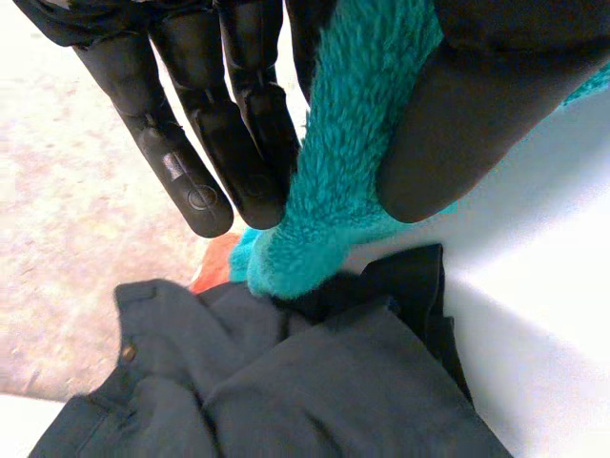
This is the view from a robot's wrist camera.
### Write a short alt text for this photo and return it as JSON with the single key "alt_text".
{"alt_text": "A black robotic hand holding a fluffy teal cloth above a dark piece of fabric on a white surface."}

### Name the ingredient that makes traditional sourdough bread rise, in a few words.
A sourdough starter (wild yeast)

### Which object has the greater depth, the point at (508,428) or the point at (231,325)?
point at (231,325)

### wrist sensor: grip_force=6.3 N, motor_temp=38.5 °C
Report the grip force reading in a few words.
6.3 N

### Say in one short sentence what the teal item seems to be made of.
It seems to be made of a soft, fluffy fabric.

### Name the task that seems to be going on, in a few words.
Picking up or sorting fabric items

